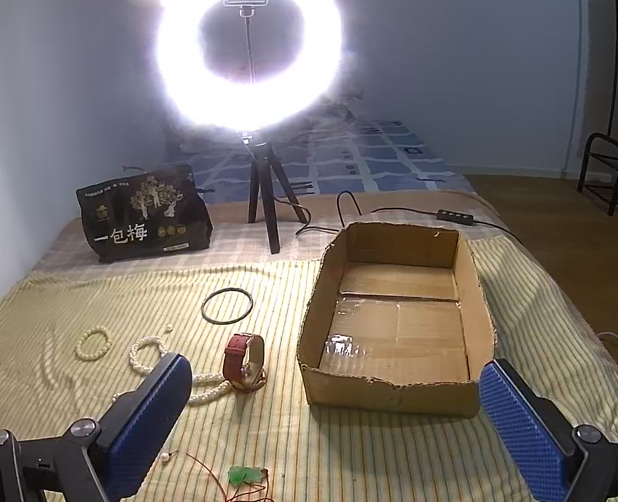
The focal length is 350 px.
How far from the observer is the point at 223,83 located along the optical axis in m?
0.485

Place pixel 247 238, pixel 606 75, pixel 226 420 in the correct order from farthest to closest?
pixel 606 75 > pixel 247 238 > pixel 226 420

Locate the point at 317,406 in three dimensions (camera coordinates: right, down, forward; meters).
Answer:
(0.007, 0.148, 0.309)

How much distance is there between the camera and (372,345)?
14.25 inches

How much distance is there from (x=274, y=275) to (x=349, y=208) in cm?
26.1

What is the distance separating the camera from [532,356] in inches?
12.63

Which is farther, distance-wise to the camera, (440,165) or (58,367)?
(440,165)

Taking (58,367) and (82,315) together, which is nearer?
(58,367)

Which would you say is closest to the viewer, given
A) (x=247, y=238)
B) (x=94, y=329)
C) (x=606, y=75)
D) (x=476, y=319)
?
(x=476, y=319)

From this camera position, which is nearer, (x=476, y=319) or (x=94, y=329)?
(x=476, y=319)

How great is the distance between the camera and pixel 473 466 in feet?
0.749

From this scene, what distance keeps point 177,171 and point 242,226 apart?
0.172 meters

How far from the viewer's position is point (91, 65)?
2.474ft

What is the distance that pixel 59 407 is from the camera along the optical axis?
0.987 ft

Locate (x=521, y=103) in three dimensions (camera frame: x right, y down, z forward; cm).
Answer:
(119.6, -85.5, 158.5)

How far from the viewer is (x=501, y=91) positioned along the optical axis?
1.571 meters

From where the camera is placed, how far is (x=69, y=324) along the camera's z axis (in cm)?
42.5

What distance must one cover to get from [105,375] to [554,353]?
0.529 m

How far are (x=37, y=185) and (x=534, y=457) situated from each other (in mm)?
895

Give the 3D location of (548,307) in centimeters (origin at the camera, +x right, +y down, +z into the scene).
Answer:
(31.6, 7.5, 37.8)

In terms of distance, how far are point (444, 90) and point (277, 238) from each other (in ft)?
5.008

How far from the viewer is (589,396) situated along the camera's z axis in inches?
10.04

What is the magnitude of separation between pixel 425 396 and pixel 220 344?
240 mm
